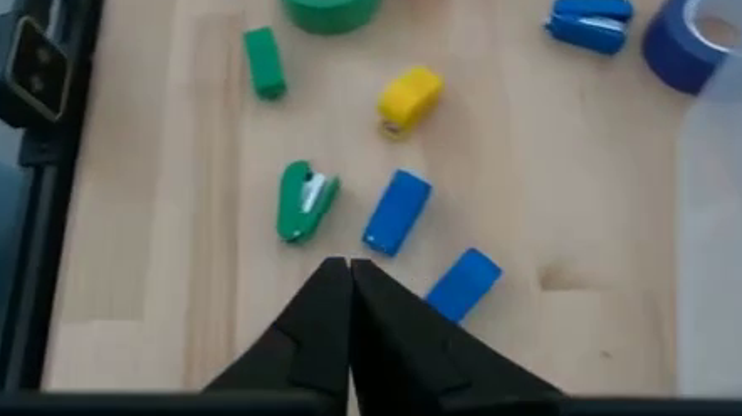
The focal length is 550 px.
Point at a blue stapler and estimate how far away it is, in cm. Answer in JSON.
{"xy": [590, 17], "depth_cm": 27.7}
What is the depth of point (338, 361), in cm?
6.5
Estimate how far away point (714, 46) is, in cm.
25.6
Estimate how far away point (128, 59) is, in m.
0.326
